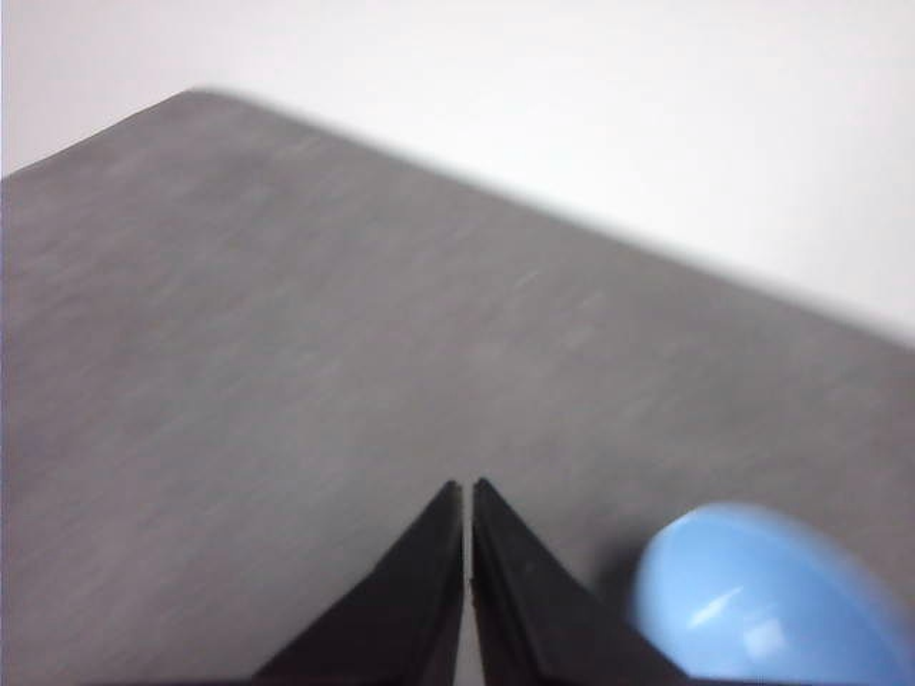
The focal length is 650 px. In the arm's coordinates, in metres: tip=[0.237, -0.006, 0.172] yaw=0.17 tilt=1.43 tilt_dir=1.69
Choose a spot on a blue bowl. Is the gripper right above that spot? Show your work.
Blue bowl: at (765, 602)
Where the gripper would land: below the picture
Error right in the picture: about 0.195 m
Error up in the picture: about 0.125 m
Picture right, in the arm's axes = (cos(yaw), sin(yaw)) = (cos(0.17), sin(0.17)) = (0.986, 0.169)
Picture up, in the arm's axes = (-sin(yaw), cos(yaw)) = (-0.169, 0.986)
Move = error right * picture right + error up * picture up = 0.195 * (0.986, 0.169) + 0.125 * (-0.169, 0.986) = (0.171, 0.156) m
Goal = tip + move = (0.237, -0.006) + (0.171, 0.156) = (0.408, 0.150) m
Length of the move = sqrt(0.171^2 + 0.156^2) = 0.231 m
Lined up (within 0.02 m)? 0.231 >= 0.02, so no
